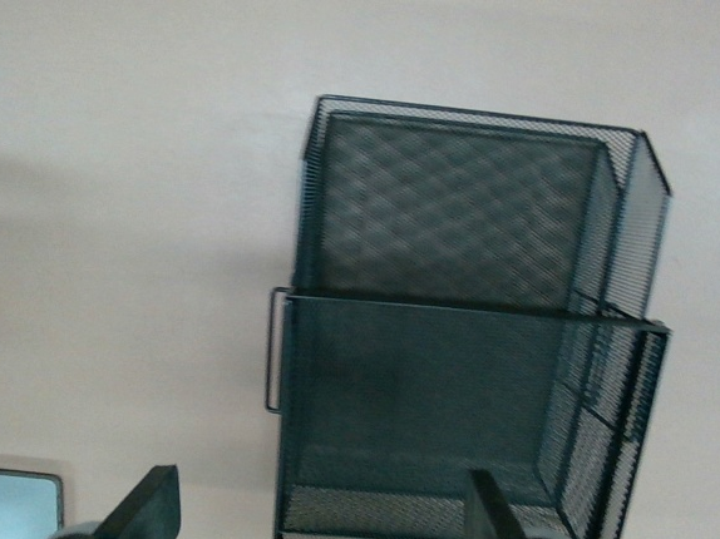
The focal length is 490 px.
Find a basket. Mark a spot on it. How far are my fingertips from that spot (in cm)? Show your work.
Where the fingertips would meet: at (326, 479), depth ~ 16.4 cm
Basket: at (455, 339), depth ~ 45.9 cm
Ahead = object depth - fingertip depth = 45.9 - 16.4 = 29.5 cm
Right of the fingertips ~ 10.3 cm
Down from the fingertips ~ -2.6 cm
Distance = sqrt(ahead**2 + right**2 + down**2) = sqrt(29.5**2 + 10.3**2 + (-2.6)**2) = 31.4 cm
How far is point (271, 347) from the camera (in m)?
0.465
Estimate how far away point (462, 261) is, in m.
0.447
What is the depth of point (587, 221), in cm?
43.3
